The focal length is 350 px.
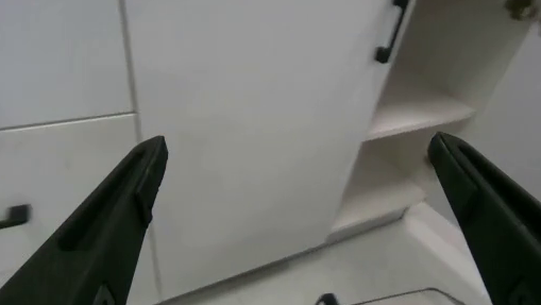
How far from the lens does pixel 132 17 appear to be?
13.77 inches

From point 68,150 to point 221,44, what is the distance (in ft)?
0.69

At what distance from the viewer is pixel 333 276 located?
0.89 metres

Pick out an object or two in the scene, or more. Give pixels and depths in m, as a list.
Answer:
- closed cabinet door (246,109): 0.479 m

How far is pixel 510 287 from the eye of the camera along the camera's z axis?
84 millimetres

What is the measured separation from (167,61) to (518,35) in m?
0.72

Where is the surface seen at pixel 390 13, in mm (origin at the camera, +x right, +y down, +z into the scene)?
(170, -196, 500)

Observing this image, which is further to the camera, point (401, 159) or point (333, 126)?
point (401, 159)

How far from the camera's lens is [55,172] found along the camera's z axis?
1.343 feet

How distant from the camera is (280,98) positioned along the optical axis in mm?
495

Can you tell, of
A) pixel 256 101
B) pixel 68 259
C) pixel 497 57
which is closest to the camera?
pixel 68 259

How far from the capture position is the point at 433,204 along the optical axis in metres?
0.97

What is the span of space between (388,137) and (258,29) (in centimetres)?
74.3

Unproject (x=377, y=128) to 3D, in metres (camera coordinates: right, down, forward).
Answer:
(0.213, -0.048, 0.692)

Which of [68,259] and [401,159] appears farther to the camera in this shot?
[401,159]

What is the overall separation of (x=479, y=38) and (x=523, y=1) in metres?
0.10

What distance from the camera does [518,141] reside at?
2.528ft

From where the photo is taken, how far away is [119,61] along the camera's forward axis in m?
0.37
